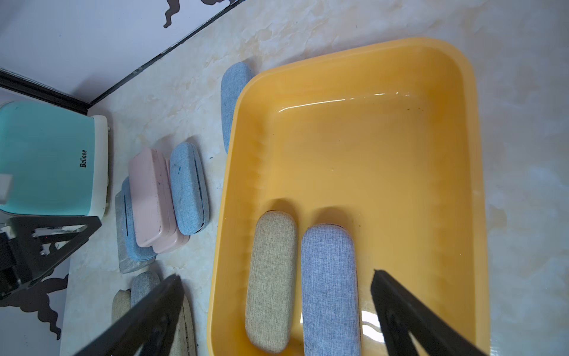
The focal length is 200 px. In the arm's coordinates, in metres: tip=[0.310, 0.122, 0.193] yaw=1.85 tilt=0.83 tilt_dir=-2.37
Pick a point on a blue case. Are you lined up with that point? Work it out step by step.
Blue case: at (190, 202)
Where the gripper would land if lowered vertically: (339, 253)
Gap right in the picture ≈ -0.242 m
Gap up in the picture ≈ 0.063 m
Picture right, in the arm's axes = (cos(yaw), sin(yaw)) = (cos(1.85), sin(1.85)) = (-0.276, 0.961)
Picture up, in the arm's axes = (-sin(yaw), cos(yaw)) = (-0.961, -0.276)
Move = gap right × picture right + gap up × picture up = -0.242 × (-0.276, 0.961) + 0.063 × (-0.961, -0.276) = (0.006, -0.250) m
New position = tip + move = (0.310, 0.122) + (0.006, -0.250) = (0.316, -0.128) m
Distance to move = √(0.006² + (-0.250)²) = 0.250 m
Lined up (within 0.02 m)? 0.250 ≥ 0.02, so no
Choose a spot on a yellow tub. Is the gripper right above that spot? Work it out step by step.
Yellow tub: at (354, 149)
Where the gripper would land if lowered vertically: (339, 253)
Gap right in the picture ≈ 0.021 m
Gap up in the picture ≈ 0.120 m
Picture right, in the arm's axes = (cos(yaw), sin(yaw)) = (cos(1.85), sin(1.85)) = (-0.276, 0.961)
Picture up, in the arm's axes = (-sin(yaw), cos(yaw)) = (-0.961, -0.276)
Move = gap right × picture right + gap up × picture up = 0.021 × (-0.276, 0.961) + 0.120 × (-0.961, -0.276) = (-0.121, -0.013) m
New position = tip + move = (0.310, 0.122) + (-0.121, -0.013) = (0.189, 0.109) m
Distance to move = √((-0.121)² + (-0.013)²) = 0.122 m
Lined up (within 0.02 m)? 0.122 ≥ 0.02, so no
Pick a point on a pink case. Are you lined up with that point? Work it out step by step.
Pink case: at (151, 193)
Where the gripper would land if lowered vertically: (339, 253)
Gap right in the picture ≈ -0.314 m
Gap up in the picture ≈ 0.077 m
Picture right, in the arm's axes = (cos(yaw), sin(yaw)) = (cos(1.85), sin(1.85)) = (-0.276, 0.961)
Picture up, in the arm's axes = (-sin(yaw), cos(yaw)) = (-0.961, -0.276)
Move = gap right × picture right + gap up × picture up = -0.314 × (-0.276, 0.961) + 0.077 × (-0.961, -0.276) = (0.013, -0.323) m
New position = tip + move = (0.310, 0.122) + (0.013, -0.323) = (0.323, -0.201) m
Distance to move = √(0.013² + (-0.323)²) = 0.323 m
Lined up (within 0.02 m)? 0.323 ≥ 0.02, so no
